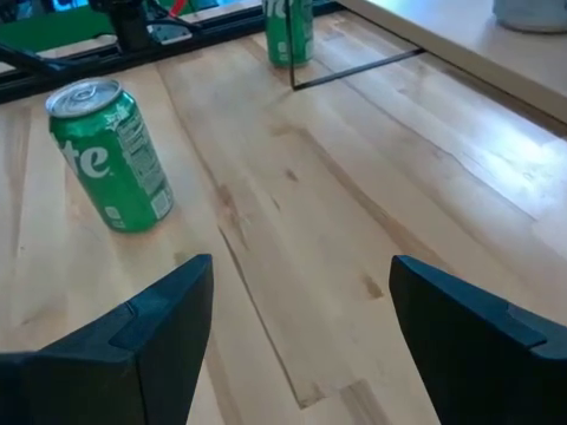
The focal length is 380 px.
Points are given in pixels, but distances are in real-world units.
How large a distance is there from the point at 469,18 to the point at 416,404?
24.3 cm

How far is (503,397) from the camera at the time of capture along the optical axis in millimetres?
64

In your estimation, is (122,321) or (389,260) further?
(389,260)

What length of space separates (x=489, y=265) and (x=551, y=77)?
14.5cm

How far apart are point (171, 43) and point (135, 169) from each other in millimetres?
394

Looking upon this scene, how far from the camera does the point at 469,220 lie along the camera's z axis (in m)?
0.316

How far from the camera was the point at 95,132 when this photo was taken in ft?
0.862

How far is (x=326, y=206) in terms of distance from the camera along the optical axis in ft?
1.124

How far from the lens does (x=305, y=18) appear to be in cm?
48.5

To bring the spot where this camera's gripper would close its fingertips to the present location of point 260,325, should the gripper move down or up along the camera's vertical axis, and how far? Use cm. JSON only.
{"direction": "down", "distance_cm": 6.0}

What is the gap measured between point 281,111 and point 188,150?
0.398ft

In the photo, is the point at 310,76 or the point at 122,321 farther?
the point at 310,76

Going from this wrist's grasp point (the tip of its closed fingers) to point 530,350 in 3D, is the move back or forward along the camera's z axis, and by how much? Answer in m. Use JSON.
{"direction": "back", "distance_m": 0.050}

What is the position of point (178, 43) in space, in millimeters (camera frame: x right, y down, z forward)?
(-166, -270, 605)

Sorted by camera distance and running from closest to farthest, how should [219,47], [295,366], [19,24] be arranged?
1. [295,366]
2. [219,47]
3. [19,24]

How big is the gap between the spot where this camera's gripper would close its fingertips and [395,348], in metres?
0.167

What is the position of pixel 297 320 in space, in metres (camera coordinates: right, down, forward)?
(0.009, 0.075, 0.268)

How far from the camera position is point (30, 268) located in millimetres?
323

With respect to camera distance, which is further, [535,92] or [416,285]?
[535,92]

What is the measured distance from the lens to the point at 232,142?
1.399 ft

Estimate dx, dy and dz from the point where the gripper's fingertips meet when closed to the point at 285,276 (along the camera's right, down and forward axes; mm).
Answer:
(-7, 31, 184)

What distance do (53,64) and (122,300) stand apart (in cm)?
44.8

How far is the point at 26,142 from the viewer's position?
0.470m

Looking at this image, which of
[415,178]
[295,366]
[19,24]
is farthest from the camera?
[19,24]

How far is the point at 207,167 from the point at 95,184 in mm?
130

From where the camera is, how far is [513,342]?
0.062m

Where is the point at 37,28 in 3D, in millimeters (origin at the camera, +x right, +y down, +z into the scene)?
(-816, -608, 1242)
